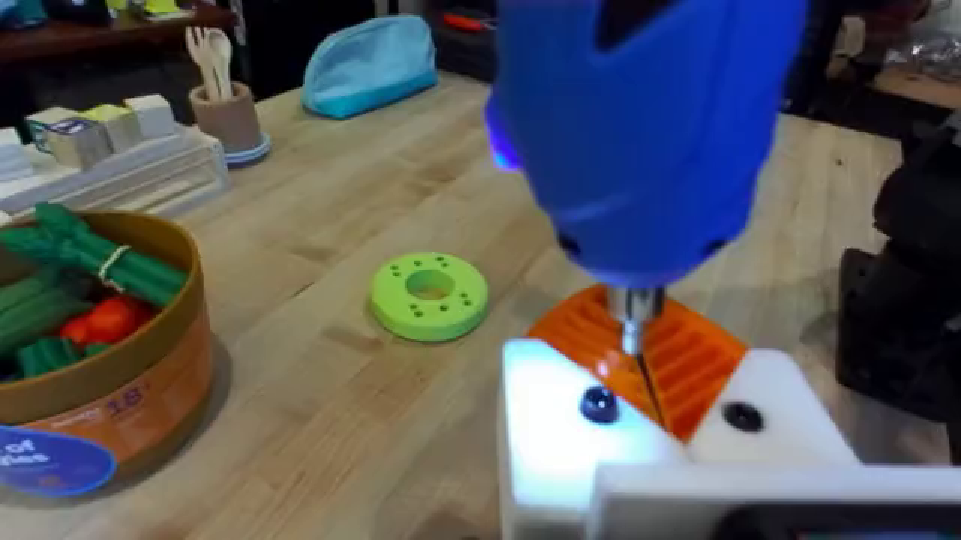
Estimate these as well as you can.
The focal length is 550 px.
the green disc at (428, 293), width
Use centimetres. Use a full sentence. The green disc at (428, 293) has a width of 8.6cm.
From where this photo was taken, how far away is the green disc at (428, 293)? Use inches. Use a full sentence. The green disc at (428, 293) is at a depth of 17.0in.
